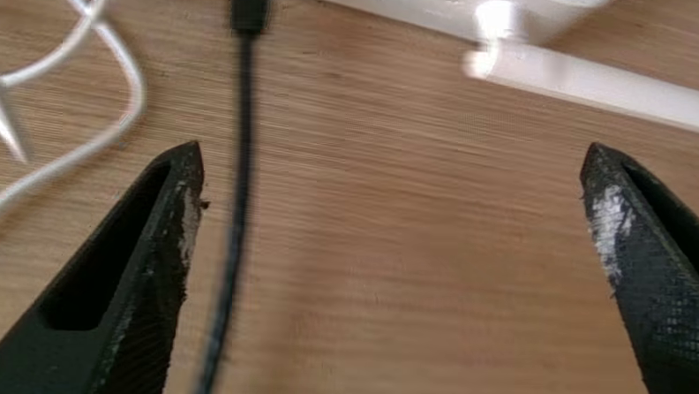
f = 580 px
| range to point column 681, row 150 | 23.6 cm |
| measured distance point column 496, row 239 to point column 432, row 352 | 4.5 cm |
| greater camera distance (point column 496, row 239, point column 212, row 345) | Point column 496, row 239 |
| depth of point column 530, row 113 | 21.2 cm |
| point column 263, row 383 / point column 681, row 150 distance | 19.2 cm |
